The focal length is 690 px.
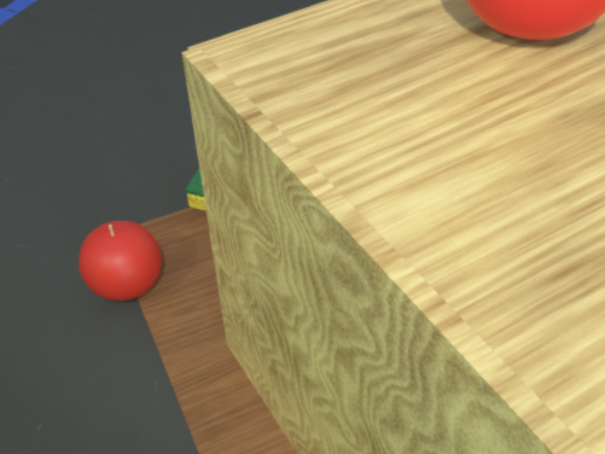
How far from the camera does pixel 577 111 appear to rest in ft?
1.038

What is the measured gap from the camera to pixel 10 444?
0.488 meters

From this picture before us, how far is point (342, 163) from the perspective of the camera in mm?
294

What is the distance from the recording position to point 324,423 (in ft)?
1.295

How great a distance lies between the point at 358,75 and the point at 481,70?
0.059m

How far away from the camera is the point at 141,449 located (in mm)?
485

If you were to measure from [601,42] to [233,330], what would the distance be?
300mm

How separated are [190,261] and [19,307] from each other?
0.148 meters

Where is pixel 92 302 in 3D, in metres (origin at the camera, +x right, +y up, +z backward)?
(-0.178, -0.064, -0.577)

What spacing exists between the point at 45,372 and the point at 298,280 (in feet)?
0.952

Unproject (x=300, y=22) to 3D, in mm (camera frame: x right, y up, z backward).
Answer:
(-2, 111, -375)

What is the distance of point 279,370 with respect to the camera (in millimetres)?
435

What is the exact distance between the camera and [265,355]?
452 mm

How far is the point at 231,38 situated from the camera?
0.365 metres

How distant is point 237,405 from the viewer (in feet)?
1.665

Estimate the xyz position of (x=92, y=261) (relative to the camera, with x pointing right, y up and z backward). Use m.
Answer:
(-0.165, -0.027, -0.536)
